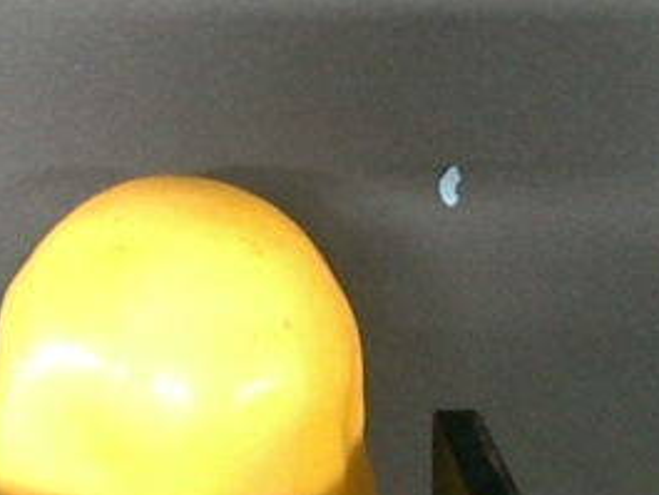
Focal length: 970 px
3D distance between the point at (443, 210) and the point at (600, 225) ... 2.7 centimeters
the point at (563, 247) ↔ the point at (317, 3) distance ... 5.9 centimeters
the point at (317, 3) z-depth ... 15.3 centimeters
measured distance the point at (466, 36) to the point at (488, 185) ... 2.6 centimeters
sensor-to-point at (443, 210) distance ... 16.6 centimeters
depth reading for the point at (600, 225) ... 16.8 centimeters
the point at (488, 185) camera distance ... 16.5 centimeters
